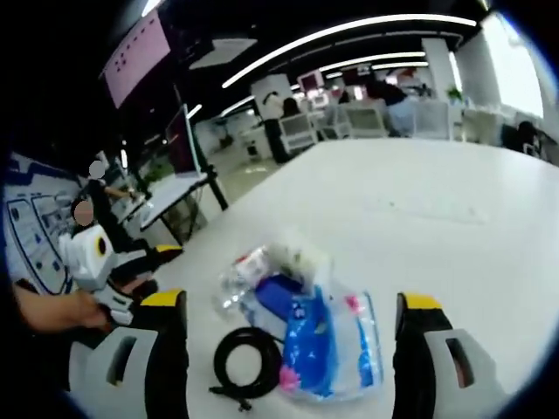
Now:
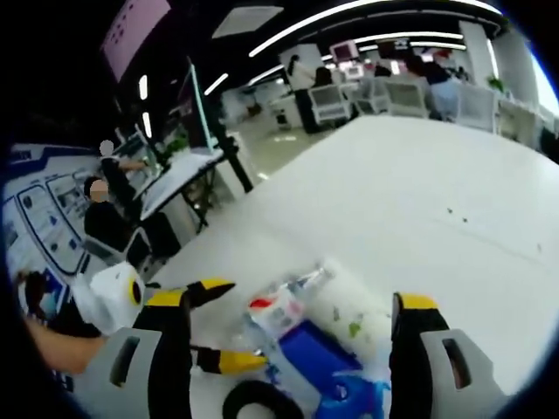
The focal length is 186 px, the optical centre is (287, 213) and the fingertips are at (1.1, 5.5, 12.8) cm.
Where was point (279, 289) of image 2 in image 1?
[252, 251]
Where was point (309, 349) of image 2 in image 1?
[277, 294]
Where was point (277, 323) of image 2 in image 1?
[251, 272]
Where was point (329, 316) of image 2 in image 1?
[291, 259]
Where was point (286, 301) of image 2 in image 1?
[256, 255]
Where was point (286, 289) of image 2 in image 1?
[258, 250]
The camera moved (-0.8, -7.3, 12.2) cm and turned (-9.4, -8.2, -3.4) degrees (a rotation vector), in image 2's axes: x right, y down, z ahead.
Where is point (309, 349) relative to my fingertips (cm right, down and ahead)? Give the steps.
Same point in image 1: (277, 294)
Lens distortion: too large to triangulate
Depth ≈ 16.5 cm
Right of the camera ≈ 2.4 cm
Down from the camera ≈ 15.2 cm
Offset = (right, down, depth) - fingertips = (2.4, 15.2, 16.5) - (1.1, 5.5, 12.8) = (1.3, 9.7, 3.7) cm
Between the fingers? no
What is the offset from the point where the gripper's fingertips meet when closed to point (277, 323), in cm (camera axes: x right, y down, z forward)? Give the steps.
Same point in image 1: (251, 272)
Lens distortion: too large to triangulate
Depth ≈ 16.8 cm
Right of the camera ≈ -1.1 cm
Down from the camera ≈ 11.4 cm
Offset = (right, down, depth) - fingertips = (-1.1, 11.4, 16.8) - (1.1, 5.5, 12.8) = (-2.2, 5.9, 4.0) cm
Between the fingers? no
